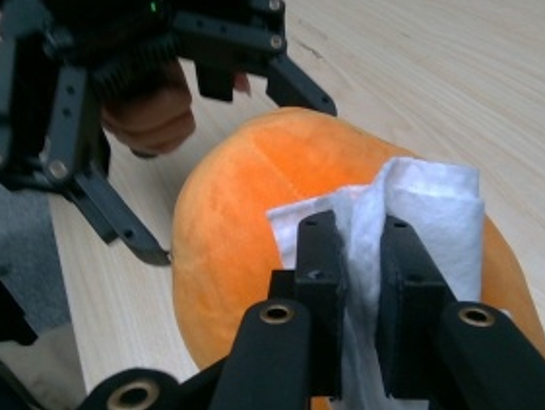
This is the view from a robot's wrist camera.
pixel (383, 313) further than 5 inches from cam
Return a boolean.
False
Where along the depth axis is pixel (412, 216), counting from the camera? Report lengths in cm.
10.6 centimeters
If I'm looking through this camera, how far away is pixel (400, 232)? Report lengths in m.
0.089 meters
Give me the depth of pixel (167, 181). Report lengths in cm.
32.4 centimeters
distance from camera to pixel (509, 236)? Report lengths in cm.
22.5 centimeters
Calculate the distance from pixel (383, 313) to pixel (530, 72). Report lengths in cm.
32.5 centimeters
